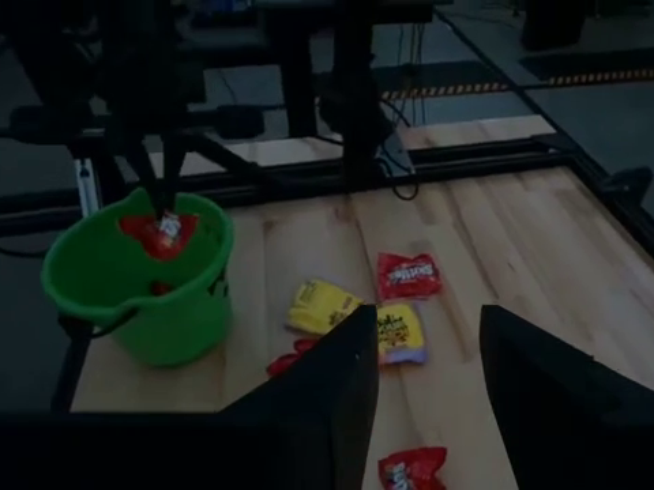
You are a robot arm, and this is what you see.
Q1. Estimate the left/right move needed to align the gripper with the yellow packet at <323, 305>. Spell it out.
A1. Nine centimetres left

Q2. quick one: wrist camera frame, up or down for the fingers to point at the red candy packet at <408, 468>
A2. Down

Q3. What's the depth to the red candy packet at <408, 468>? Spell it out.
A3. Thirty-nine centimetres

